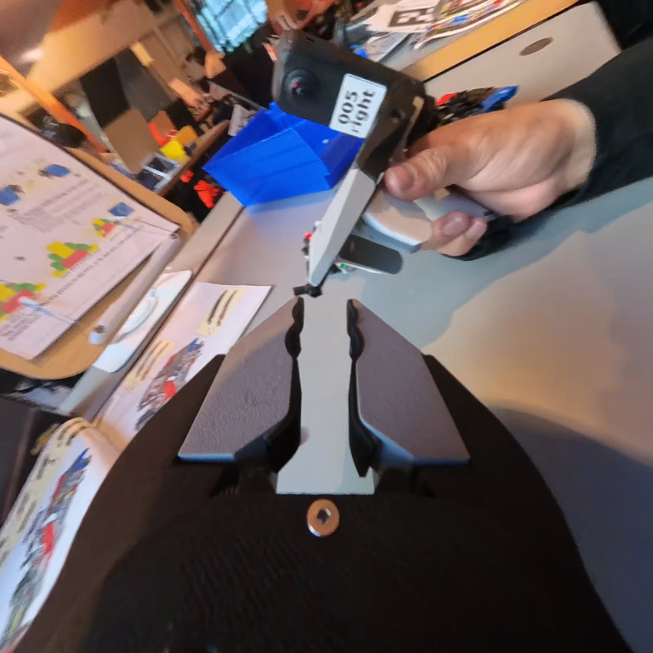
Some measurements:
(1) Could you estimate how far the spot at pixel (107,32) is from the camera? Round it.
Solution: 16 ft
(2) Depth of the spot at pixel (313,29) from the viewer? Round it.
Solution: 11 ft
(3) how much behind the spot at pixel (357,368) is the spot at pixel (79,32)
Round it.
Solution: 15 ft
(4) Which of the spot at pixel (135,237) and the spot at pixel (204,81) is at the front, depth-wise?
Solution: The spot at pixel (135,237)
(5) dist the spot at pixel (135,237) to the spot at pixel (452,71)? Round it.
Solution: 2 ft
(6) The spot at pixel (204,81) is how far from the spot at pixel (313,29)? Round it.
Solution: 9 ft
